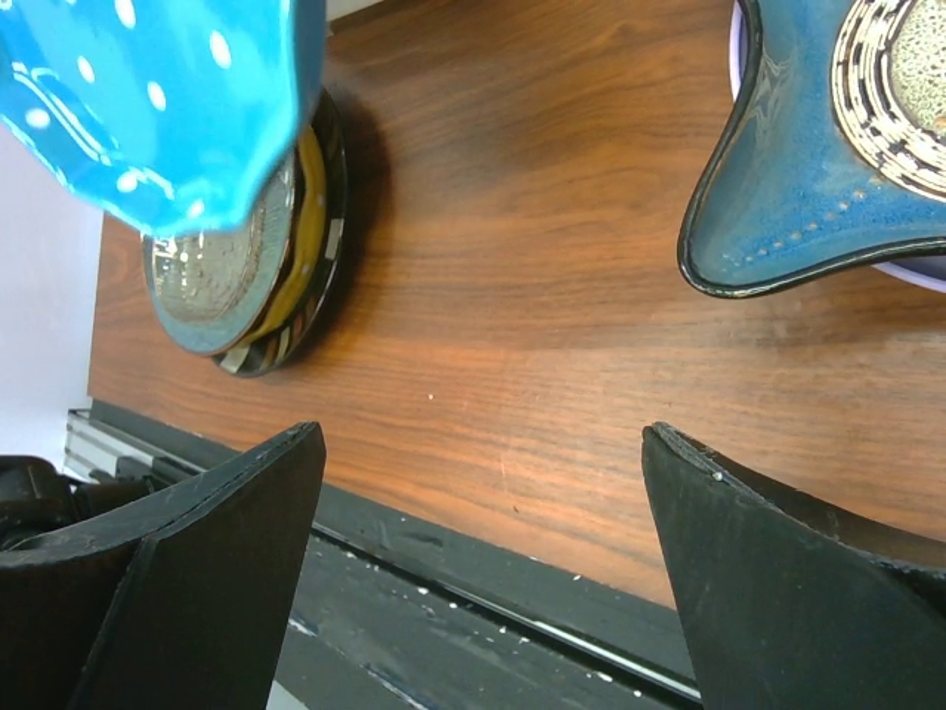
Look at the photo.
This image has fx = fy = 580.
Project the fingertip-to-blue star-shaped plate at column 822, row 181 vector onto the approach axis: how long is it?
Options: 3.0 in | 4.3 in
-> 3.0 in
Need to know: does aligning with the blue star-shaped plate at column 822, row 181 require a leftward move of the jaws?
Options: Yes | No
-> No
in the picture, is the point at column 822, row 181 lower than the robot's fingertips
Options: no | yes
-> no
